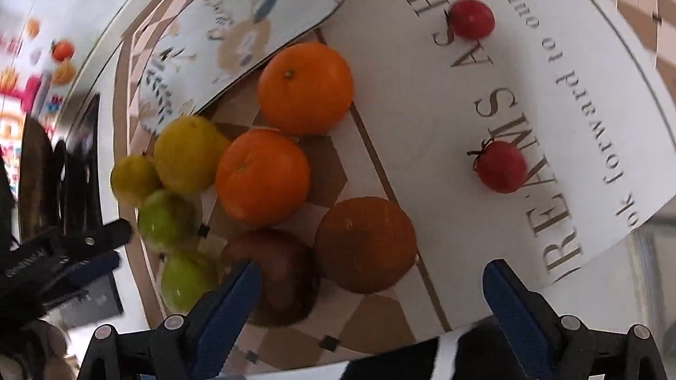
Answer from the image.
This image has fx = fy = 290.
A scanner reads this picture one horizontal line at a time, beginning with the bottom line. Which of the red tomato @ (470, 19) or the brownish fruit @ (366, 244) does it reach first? The brownish fruit
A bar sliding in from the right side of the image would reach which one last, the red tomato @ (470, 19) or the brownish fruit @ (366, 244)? The brownish fruit
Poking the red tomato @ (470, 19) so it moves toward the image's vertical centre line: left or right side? Right
